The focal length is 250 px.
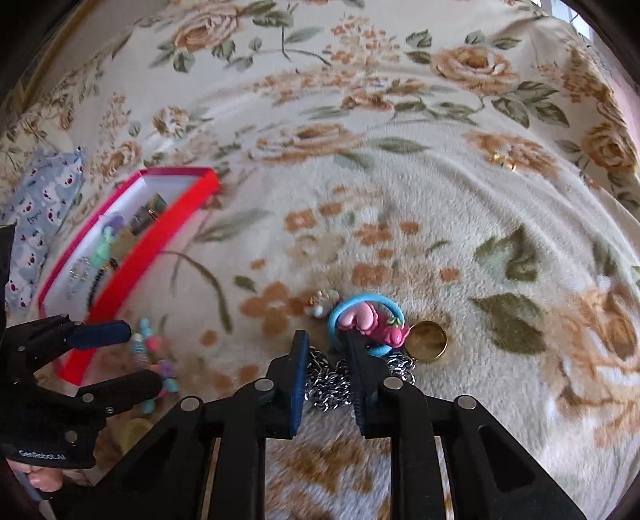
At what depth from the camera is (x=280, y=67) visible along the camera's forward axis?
1.179 feet

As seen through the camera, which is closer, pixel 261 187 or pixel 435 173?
pixel 435 173

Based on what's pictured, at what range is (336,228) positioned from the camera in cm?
17.7

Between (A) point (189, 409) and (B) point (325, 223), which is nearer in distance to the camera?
(A) point (189, 409)

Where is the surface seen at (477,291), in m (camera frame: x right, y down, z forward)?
(0.090, 0.011, 0.125)

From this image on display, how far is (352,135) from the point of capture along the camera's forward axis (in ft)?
0.85

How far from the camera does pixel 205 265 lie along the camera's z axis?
18.2 cm

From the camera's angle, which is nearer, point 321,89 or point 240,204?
point 240,204

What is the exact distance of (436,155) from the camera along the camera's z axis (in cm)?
21.2

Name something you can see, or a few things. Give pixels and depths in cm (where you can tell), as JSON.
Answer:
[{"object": "silver chain", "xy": [326, 386]}, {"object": "floral bed", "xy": [400, 200], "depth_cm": 18.1}]

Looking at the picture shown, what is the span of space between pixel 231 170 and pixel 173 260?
140 mm

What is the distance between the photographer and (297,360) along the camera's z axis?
0.09 metres

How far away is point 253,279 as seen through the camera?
0.537ft

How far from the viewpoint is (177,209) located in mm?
217

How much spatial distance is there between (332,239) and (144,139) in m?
0.59

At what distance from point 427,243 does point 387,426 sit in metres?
0.12

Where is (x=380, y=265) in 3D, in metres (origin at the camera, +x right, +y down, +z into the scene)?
(0.034, -0.005, 0.151)
